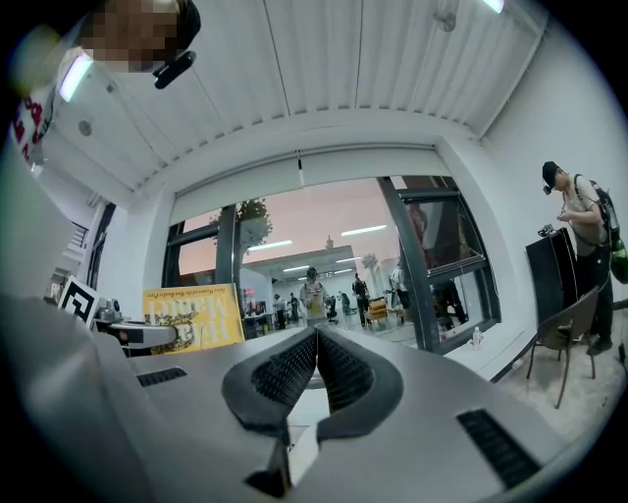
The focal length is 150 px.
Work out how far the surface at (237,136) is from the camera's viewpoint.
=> It's roughly 1.29 m from the lens.
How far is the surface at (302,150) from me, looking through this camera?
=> Its depth is about 1.47 m.
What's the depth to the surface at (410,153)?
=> Depth: 1.44 m.
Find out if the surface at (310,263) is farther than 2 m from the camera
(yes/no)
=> No
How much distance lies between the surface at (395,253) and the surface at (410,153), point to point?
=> Straight line: 1.29 m.
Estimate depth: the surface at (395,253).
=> Around 1.29 m.
